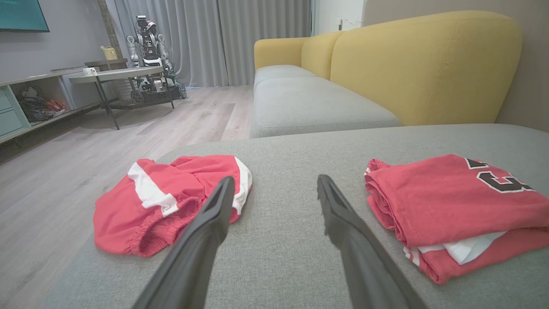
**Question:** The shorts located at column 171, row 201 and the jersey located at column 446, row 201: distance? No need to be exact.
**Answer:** Somewhere around 36 centimetres.

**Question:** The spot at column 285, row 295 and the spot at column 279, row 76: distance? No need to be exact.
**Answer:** Somewhere around 164 centimetres.

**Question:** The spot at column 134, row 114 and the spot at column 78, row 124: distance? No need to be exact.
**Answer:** Somewhere around 51 centimetres.

